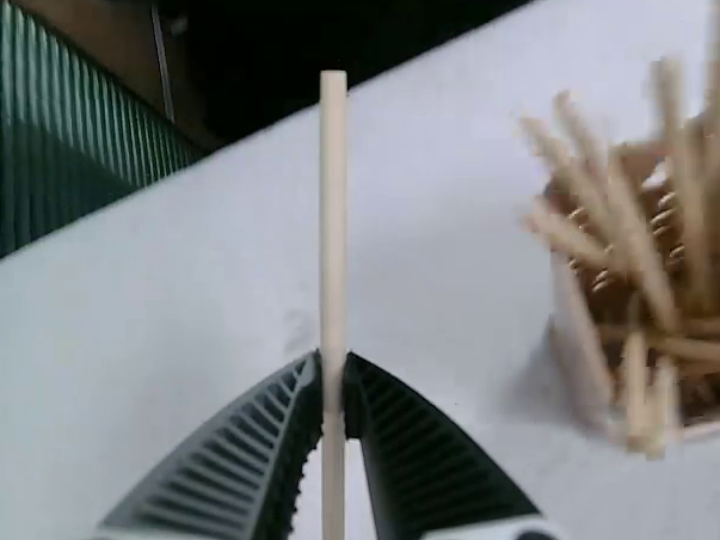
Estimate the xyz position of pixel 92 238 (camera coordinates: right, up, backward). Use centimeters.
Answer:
(-21.3, 2.5, -43.2)

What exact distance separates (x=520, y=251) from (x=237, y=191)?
0.204 metres

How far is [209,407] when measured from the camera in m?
0.357

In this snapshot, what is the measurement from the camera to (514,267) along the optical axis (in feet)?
0.993

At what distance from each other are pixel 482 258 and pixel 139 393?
25.4 cm

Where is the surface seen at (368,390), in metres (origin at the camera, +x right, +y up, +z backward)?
(0.002, -0.027, -0.120)

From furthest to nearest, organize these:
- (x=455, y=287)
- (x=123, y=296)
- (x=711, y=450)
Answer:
(x=123, y=296)
(x=455, y=287)
(x=711, y=450)

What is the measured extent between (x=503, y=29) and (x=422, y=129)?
0.078 metres

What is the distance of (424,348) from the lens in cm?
31.2

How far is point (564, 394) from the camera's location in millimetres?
278

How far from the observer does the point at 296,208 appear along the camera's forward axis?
36.8 centimetres

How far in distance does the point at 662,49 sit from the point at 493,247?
14.1cm

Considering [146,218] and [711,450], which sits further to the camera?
[146,218]

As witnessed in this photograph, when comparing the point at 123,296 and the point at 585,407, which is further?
the point at 123,296

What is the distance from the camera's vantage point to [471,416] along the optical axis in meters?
0.293

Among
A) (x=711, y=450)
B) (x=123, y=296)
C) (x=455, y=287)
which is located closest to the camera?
(x=711, y=450)

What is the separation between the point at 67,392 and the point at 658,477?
389 mm

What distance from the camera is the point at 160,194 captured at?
1.363 feet

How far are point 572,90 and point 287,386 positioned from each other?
0.270 m

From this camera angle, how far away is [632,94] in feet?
0.979

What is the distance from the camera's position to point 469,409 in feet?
0.964

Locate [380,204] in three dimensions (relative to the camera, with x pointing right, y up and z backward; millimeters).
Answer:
(13, 42, -345)
